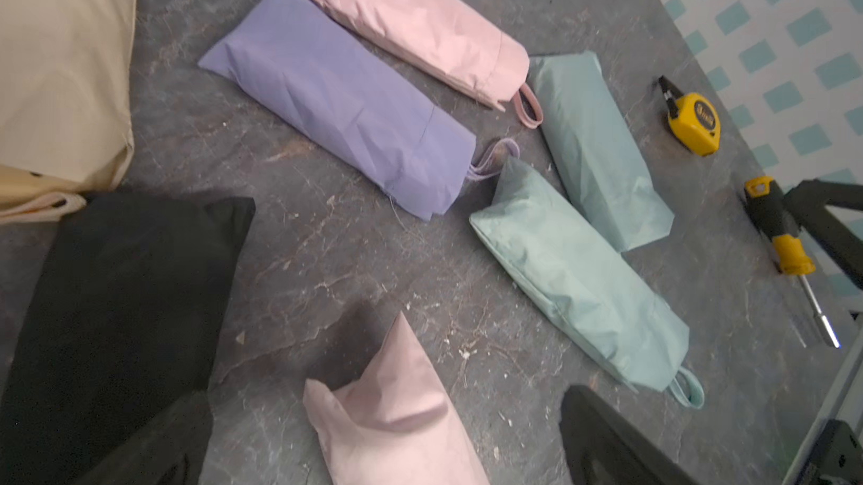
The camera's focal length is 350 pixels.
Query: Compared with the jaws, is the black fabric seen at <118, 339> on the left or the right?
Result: left
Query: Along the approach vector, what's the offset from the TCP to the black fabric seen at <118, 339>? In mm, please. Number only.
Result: 38
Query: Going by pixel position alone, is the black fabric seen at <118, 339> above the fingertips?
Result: yes
